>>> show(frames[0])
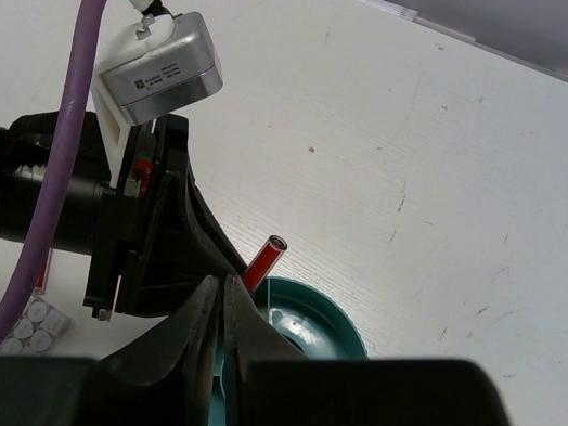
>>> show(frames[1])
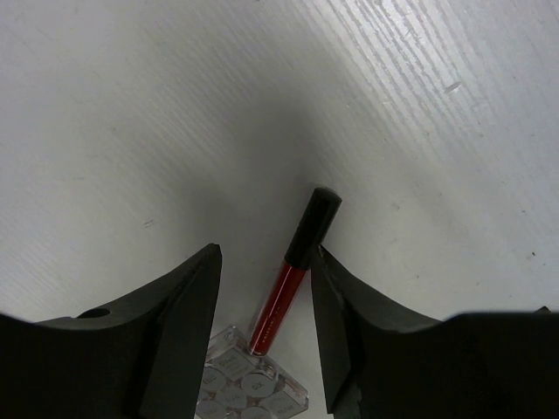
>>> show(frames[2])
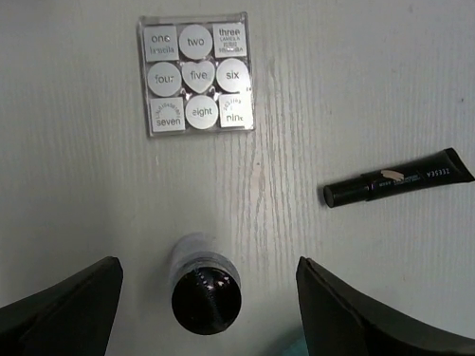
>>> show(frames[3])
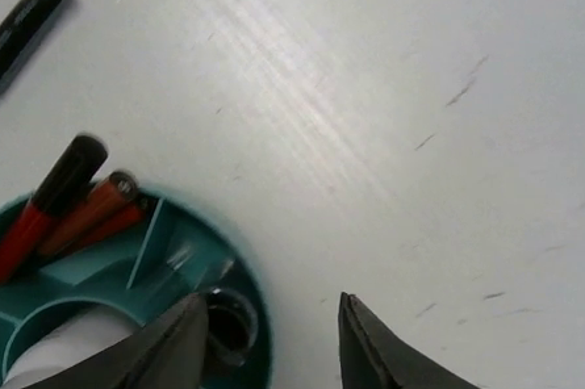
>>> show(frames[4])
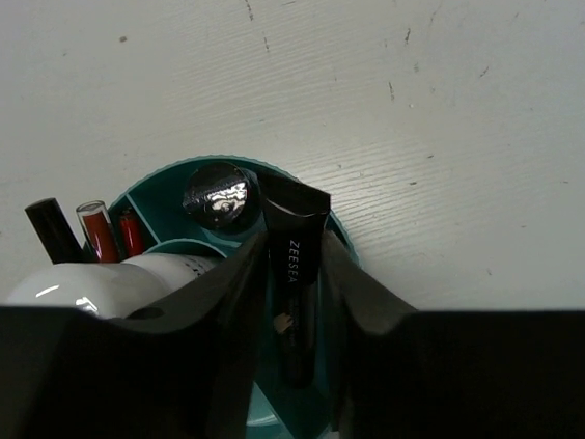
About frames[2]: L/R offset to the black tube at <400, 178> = right by 5 inches
